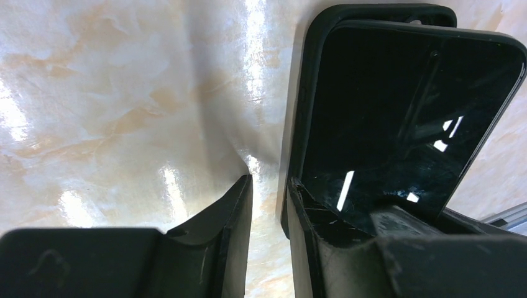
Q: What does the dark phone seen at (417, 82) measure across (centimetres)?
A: The dark phone seen at (417, 82): about 8.2cm.
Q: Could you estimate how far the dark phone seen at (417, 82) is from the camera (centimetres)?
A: About 12.1cm.
